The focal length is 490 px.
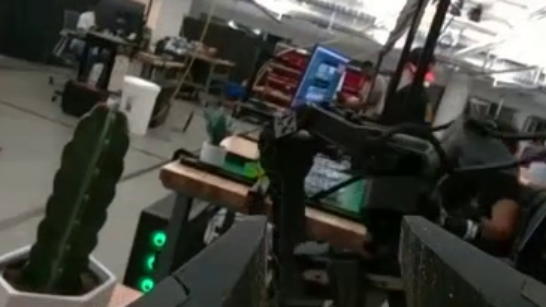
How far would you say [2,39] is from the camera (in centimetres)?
593.9

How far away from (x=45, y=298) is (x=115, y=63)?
581.3cm

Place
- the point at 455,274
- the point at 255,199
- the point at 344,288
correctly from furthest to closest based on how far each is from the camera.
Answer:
1. the point at 255,199
2. the point at 344,288
3. the point at 455,274

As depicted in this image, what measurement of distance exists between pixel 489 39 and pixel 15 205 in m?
4.703

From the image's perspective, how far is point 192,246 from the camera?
2293 mm

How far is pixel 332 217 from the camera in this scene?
61.63 inches

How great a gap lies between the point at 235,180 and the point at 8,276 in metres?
1.250

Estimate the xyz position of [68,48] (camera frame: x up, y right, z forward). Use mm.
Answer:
(1269, -2478, 5974)

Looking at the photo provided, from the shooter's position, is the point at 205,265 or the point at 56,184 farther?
the point at 56,184

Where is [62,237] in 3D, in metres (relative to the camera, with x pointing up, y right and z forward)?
(-0.096, -0.241, 0.564)

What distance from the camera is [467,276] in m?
0.073

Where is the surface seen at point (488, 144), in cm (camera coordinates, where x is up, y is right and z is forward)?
(0.8, 20.2, 44.5)

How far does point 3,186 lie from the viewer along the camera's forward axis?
3.324 metres

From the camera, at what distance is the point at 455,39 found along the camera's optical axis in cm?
526.4

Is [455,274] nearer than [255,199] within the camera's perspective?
Yes

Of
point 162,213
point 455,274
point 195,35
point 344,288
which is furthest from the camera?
point 195,35

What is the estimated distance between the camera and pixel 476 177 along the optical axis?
0.430 meters

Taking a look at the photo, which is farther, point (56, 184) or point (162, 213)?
point (162, 213)

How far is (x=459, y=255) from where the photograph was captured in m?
0.082

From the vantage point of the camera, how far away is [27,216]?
9.937 feet

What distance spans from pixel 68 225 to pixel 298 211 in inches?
12.03

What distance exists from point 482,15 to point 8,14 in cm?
551.3

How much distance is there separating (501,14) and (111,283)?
17.672 feet
